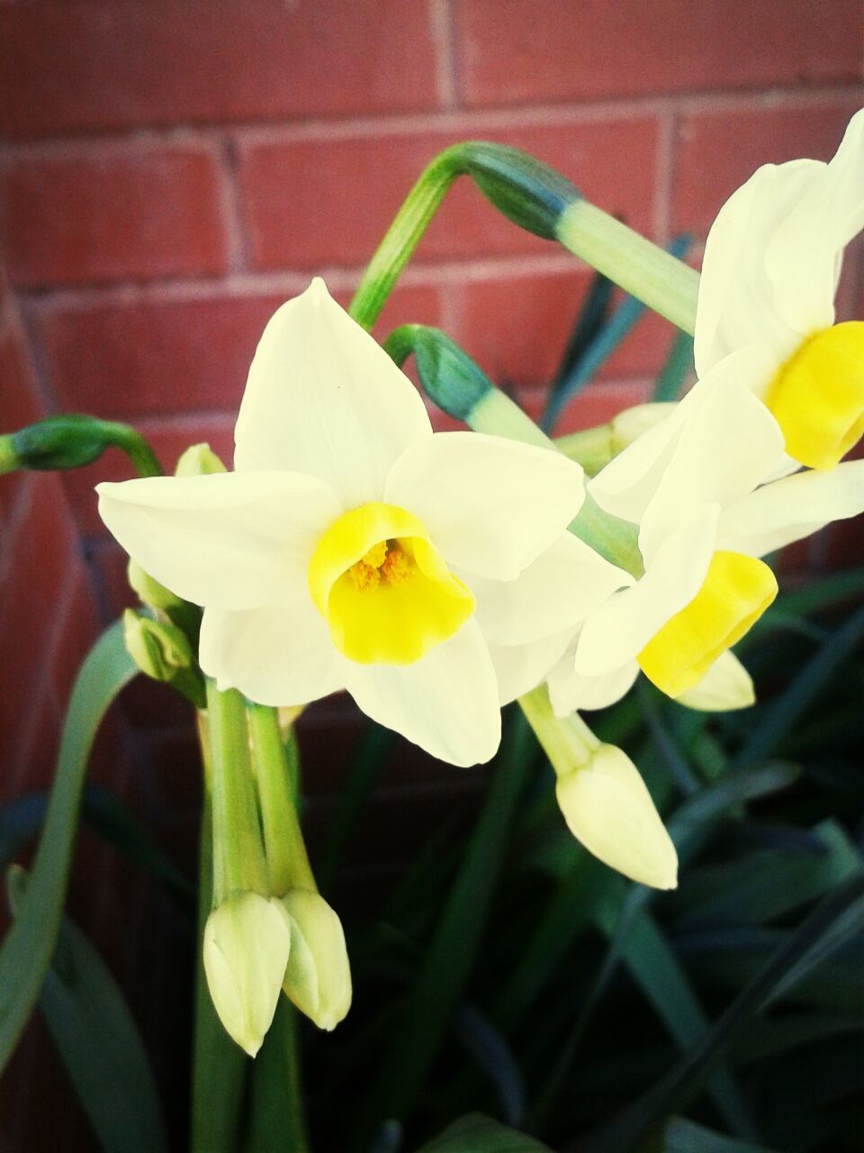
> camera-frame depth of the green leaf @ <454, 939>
around 18.4 cm
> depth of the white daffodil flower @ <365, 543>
around 10.4 cm
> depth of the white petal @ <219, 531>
around 10.3 cm
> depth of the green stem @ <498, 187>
around 11.8 cm
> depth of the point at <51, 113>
around 19.7 cm
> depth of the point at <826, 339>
around 11.3 cm
